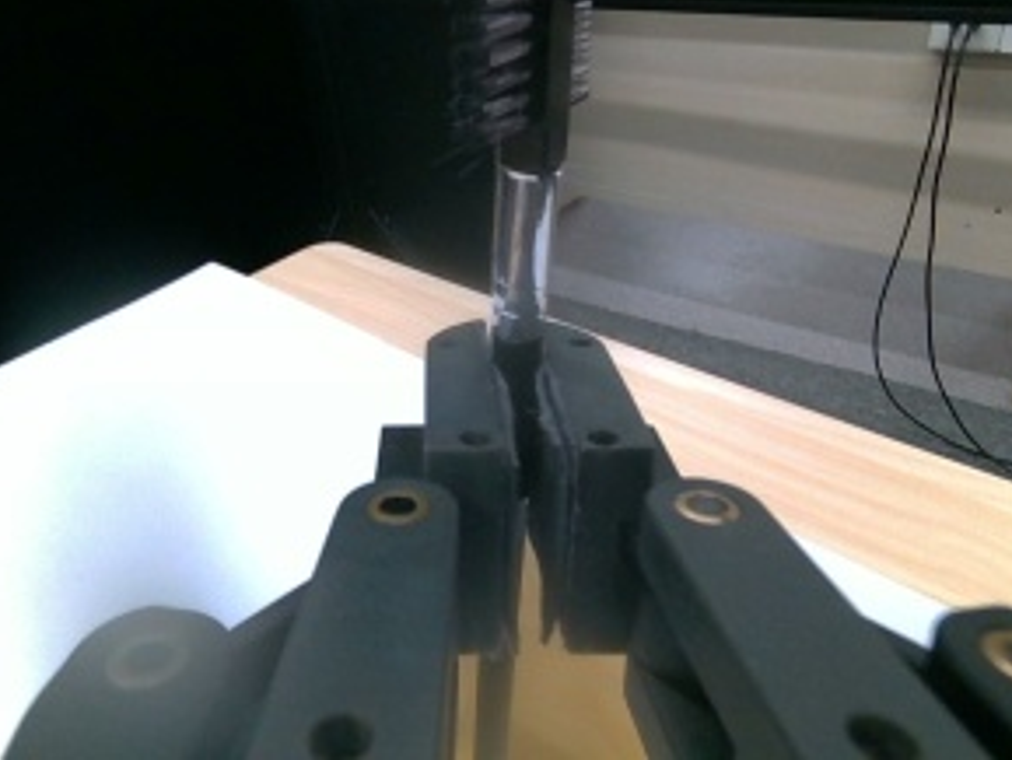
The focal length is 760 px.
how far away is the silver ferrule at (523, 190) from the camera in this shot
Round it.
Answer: Around 0.09 meters.
